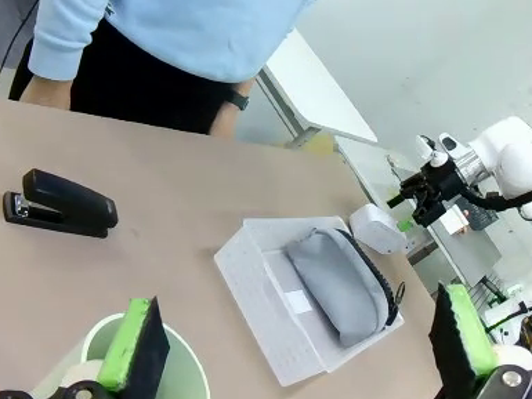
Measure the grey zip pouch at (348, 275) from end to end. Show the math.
True span ≈ 17.8 cm
Endpoints: (319, 229), (381, 329)
Span in the image = √((381 − 319)² + (329 − 229)²) = 118 px
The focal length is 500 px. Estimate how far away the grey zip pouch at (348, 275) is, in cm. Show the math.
Distance = focal length × true span / span in the image = 500 × 17.8 / 118 = 75.4 cm
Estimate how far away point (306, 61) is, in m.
1.707
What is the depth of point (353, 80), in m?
3.310
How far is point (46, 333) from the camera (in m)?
0.394
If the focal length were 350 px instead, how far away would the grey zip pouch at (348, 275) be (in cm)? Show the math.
Distance = focal length × true span / span in the image = 350 × 17.8 / 118 = 52.8 cm
